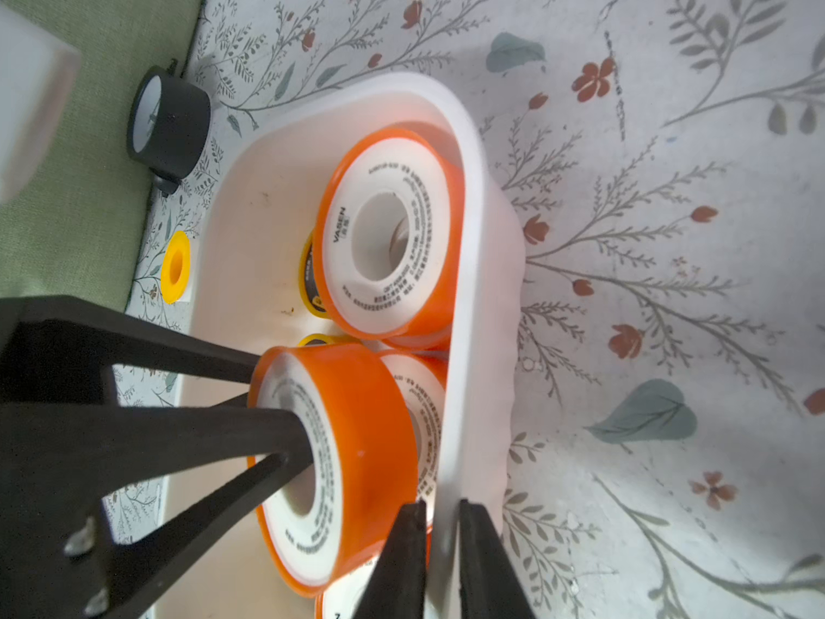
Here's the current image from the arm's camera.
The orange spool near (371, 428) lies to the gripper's left.
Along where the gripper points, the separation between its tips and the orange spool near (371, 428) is 1.9 cm.
